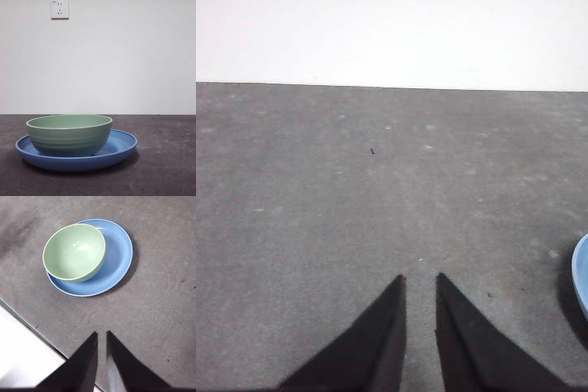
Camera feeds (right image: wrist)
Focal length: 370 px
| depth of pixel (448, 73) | 28.3 in |
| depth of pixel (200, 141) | 19.1 in |
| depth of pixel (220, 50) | 26.1 in |
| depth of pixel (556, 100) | 28.0 in |
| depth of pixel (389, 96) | 26.6 in |
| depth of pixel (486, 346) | 3.0 in |
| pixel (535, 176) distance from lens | 17.5 in |
